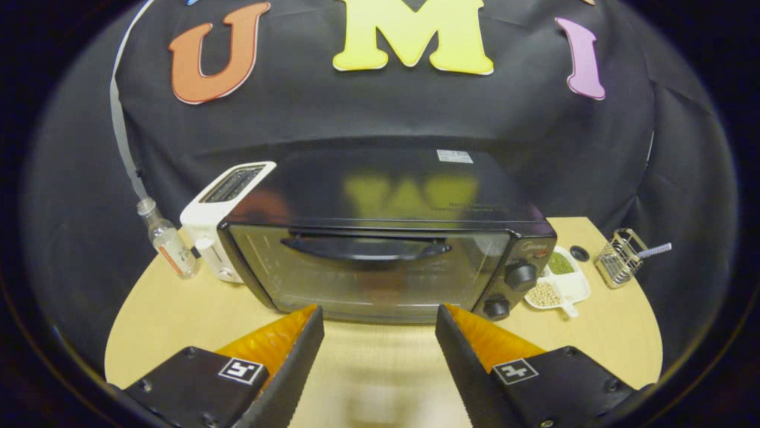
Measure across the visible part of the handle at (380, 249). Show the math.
Physical size ≈ 13.6 cm
Endpoints: (288, 246), (444, 252)
Size in the image = √((444 - 288)² + (252 - 246)²) = 156 px
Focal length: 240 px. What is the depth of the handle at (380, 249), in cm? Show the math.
Depth = focal length × physical size / size in the image = 240 × 13.6 / 156 = 20.9 cm
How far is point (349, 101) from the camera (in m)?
0.473
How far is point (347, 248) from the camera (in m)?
0.199
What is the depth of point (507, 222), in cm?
19.9
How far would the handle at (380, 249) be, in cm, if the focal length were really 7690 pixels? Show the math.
Depth = focal length × physical size / size in the image = 7690 × 13.6 / 156 = 670.4 cm
